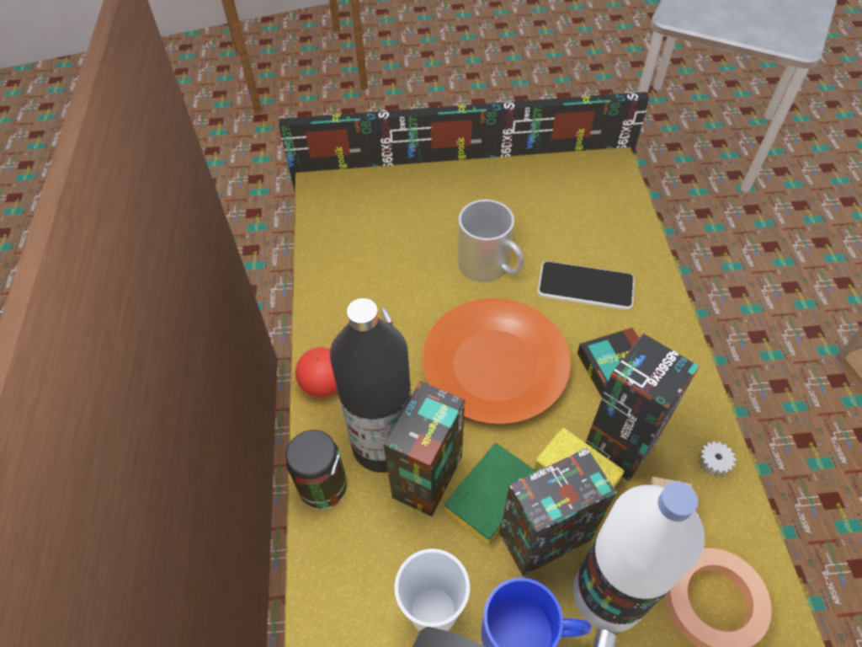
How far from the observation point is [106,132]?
2.715ft

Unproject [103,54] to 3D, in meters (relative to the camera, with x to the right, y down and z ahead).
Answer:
(-0.394, -0.323, 0.838)

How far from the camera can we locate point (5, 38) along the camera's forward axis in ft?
8.194

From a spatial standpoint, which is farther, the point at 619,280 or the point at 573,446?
the point at 619,280

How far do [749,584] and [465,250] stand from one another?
0.596 m

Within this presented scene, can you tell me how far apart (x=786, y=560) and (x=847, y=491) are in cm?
88.5

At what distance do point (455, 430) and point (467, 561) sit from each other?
17.4 centimetres

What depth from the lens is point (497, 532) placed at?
88.9 cm

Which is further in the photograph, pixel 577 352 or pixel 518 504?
pixel 577 352

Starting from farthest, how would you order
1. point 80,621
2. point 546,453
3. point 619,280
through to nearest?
point 619,280
point 546,453
point 80,621

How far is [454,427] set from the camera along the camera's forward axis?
2.721 ft

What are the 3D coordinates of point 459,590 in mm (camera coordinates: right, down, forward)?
(32, 305, 798)

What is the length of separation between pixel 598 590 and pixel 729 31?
1.647 meters

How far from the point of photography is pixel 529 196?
1.245 meters

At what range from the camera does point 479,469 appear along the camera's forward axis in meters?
0.920

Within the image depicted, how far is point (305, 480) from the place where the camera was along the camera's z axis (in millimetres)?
841

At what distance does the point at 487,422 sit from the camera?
0.959 metres

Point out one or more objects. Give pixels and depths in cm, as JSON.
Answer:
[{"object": "sponge", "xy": [486, 492], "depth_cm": 90.1}, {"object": "mug", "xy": [526, 617], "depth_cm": 83.3}]
